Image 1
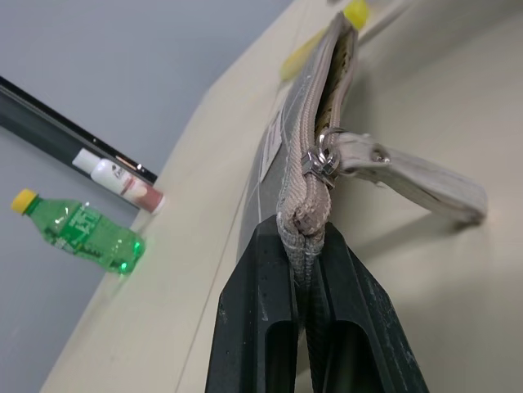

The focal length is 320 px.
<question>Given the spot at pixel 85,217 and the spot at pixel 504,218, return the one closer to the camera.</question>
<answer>That's the spot at pixel 504,218.</answer>
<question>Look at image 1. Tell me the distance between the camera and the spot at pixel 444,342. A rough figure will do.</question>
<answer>Estimated at 9 cm.</answer>
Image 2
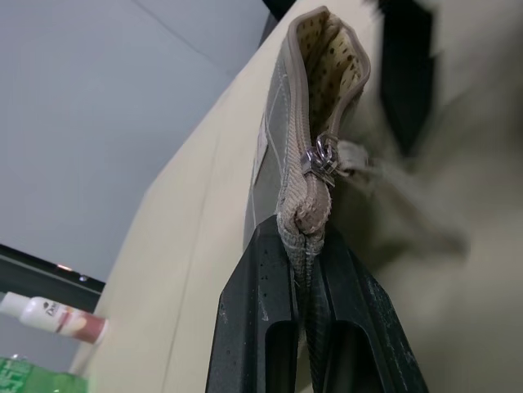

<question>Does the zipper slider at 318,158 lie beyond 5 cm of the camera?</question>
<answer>Yes.</answer>
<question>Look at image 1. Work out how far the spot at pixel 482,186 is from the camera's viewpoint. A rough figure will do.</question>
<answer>11 cm or so.</answer>
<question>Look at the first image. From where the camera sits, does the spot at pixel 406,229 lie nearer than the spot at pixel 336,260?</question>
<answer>No.</answer>
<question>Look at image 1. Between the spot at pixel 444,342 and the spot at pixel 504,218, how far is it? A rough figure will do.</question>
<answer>roughly 4 cm</answer>
